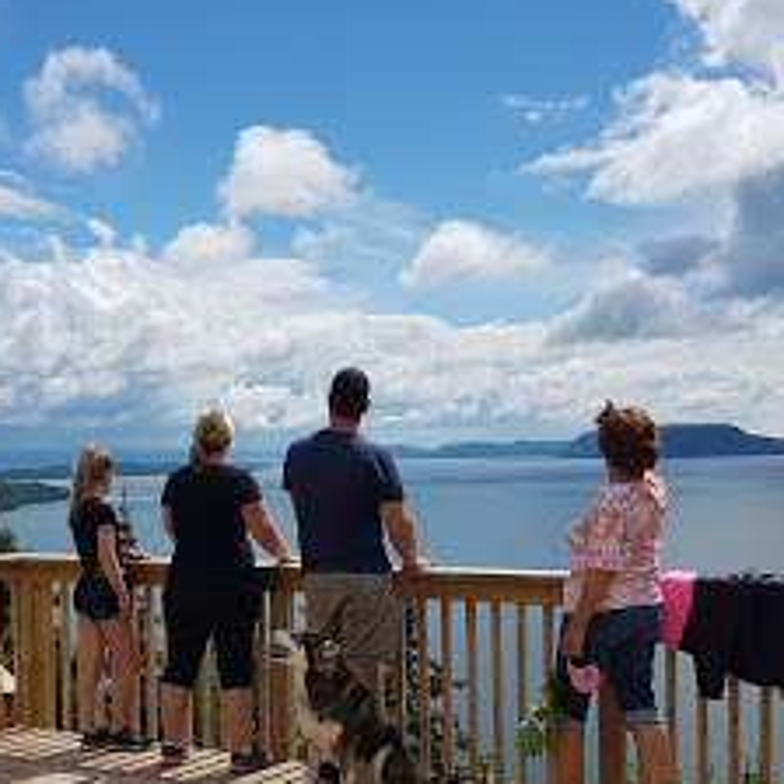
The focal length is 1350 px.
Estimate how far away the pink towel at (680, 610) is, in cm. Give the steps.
Edge pixels: (680, 569), (668, 649)
Actual size ≈ 31.1 cm
Size in the image = √((680 − 668)² + (649 − 569)²) = 81 px
Distance = focal length × actual size ÷ size in the image = 1350 × 31.1 ÷ 81 = 518.3 cm
